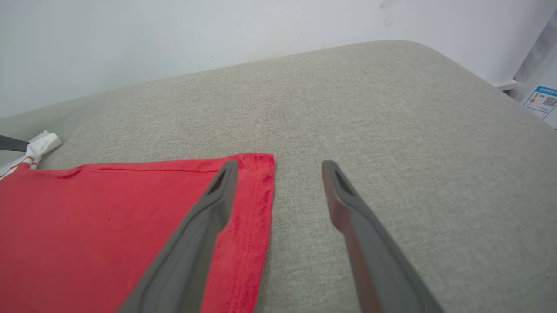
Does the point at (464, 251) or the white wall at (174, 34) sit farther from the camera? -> the white wall at (174, 34)
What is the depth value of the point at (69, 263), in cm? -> 15.5 centimetres
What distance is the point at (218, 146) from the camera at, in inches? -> 8.7 inches
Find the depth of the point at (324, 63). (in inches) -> 13.0 inches
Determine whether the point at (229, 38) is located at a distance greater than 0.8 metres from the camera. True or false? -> false
